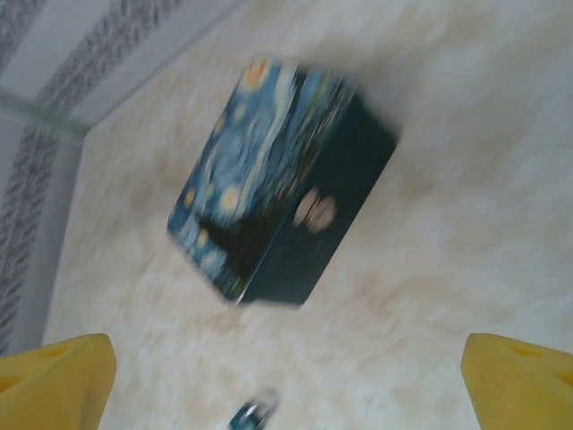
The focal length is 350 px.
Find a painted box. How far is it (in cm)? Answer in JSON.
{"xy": [295, 156], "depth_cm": 24.0}
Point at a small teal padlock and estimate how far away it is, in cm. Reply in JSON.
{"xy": [253, 416], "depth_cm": 29.8}
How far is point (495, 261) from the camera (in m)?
0.214
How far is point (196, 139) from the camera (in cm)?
47.5
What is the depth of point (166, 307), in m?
0.422
